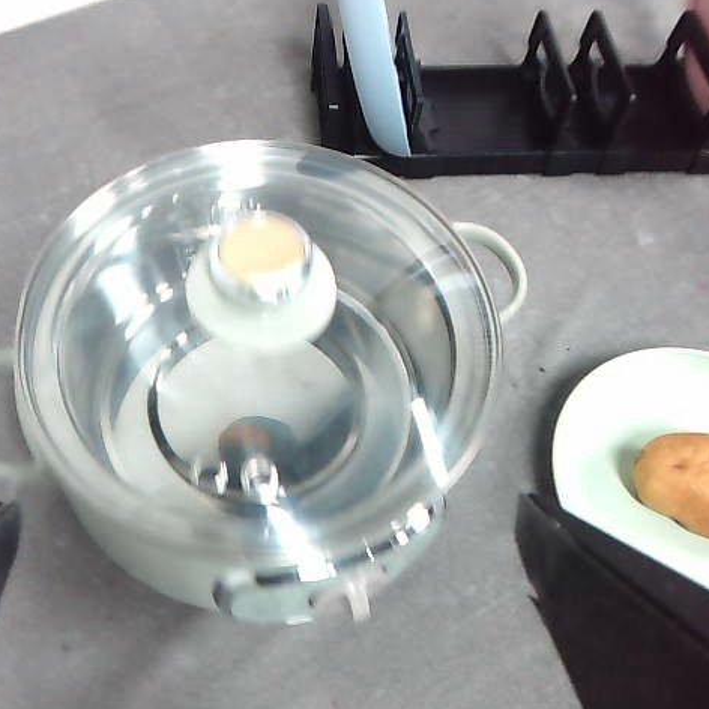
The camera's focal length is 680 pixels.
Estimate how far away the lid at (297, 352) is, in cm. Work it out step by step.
Actual size ~ 23.9 cm
Opposite edges: (22, 311), (491, 382)
Size in pixels = sqrt((491 - 22)**2 + (382 - 311)**2) = 474 px
Depth = focal length * actual size / size in pixels = 680 * 23.9 / 474 = 34.3 cm
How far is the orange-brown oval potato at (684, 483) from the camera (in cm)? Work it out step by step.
Actual size ~ 5.6 cm
Opposite edges: (684, 433), (684, 524)
Size in pixels = 524 - 433 = 91 px
Depth = focal length * actual size / size in pixels = 680 * 5.6 / 91 = 41.8 cm
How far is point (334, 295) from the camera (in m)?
0.32
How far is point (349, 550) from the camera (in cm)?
30.8
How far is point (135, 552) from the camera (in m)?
0.33
